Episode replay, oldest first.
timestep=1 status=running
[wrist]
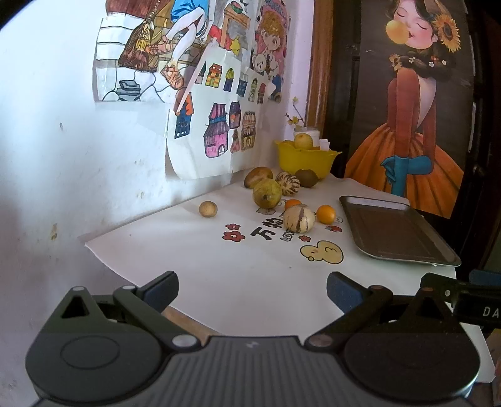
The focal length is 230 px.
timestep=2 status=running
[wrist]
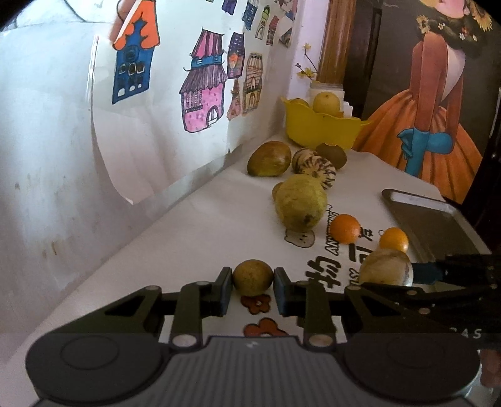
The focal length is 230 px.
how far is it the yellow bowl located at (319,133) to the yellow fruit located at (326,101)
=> In the real scene, the yellow bowl located at (319,133) and the yellow fruit located at (326,101) are separated by 7.3 centimetres, point to point.
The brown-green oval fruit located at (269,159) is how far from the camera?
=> The brown-green oval fruit located at (269,159) lies at roughly 31.6 centimetres from the camera.
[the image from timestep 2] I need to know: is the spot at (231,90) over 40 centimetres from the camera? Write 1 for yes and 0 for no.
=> 0
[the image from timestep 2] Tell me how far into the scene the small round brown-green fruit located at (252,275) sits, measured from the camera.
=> The distance between the lens and the small round brown-green fruit located at (252,275) is 14.3 centimetres.
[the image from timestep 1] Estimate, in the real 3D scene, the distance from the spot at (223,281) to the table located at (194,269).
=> Going straight from the spot at (223,281) to the table located at (194,269) covers 3.5 centimetres.
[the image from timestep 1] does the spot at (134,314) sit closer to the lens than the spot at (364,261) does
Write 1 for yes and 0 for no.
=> 1
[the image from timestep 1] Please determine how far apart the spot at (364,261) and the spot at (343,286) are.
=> A string stretched from the spot at (364,261) to the spot at (343,286) would measure 21.0 centimetres.
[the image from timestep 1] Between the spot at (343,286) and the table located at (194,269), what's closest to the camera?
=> Of the spot at (343,286) and the table located at (194,269), the camera is closer to the spot at (343,286).
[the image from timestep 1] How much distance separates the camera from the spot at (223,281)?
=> The camera depth at the spot at (223,281) is 22.7 centimetres.
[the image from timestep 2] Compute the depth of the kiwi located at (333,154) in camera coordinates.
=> The kiwi located at (333,154) lies at roughly 39.6 centimetres from the camera.
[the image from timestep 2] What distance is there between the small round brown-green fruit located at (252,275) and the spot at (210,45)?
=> The Euclidean distance from the small round brown-green fruit located at (252,275) to the spot at (210,45) measures 21.7 centimetres.
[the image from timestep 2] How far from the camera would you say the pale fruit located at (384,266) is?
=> Looking through the camera, the pale fruit located at (384,266) is about 15.0 centimetres away.
